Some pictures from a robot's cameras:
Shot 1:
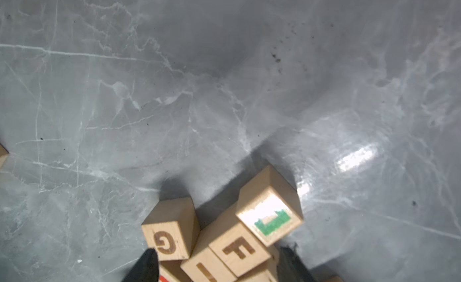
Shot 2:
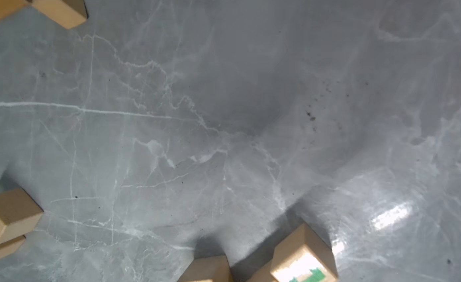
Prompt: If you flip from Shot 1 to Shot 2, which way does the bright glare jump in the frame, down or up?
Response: down

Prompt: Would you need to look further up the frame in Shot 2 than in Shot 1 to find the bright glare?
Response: no

